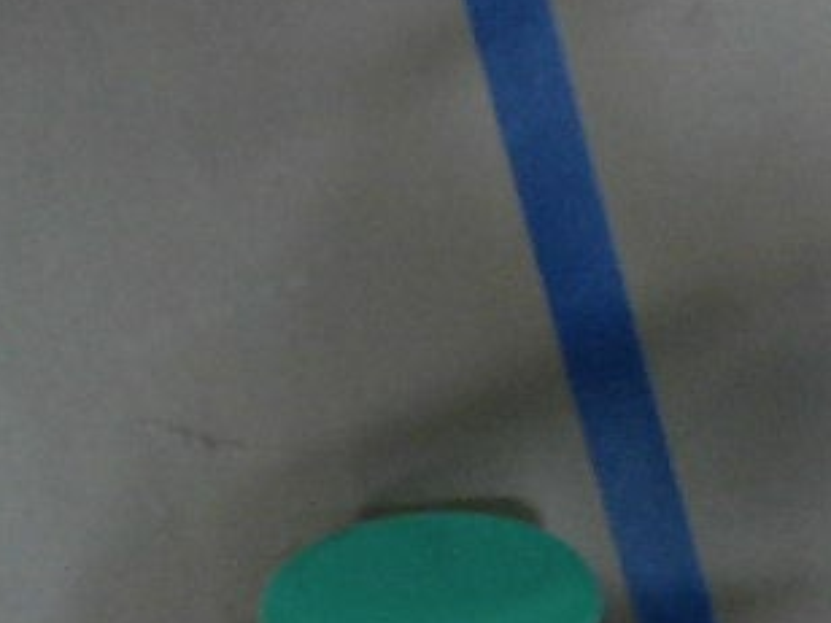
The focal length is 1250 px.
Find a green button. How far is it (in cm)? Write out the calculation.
Pixel: (435, 600)
Opposite edges: (265, 601), (600, 601)
Size in pixels = 600 - 265 = 335 px
True size ~ 3.8 cm
Depth = focal length * true size / size in pixels = 1250 * 3.8 / 335 = 14.2 cm
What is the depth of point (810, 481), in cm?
16.4
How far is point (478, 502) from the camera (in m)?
0.163
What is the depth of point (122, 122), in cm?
15.4
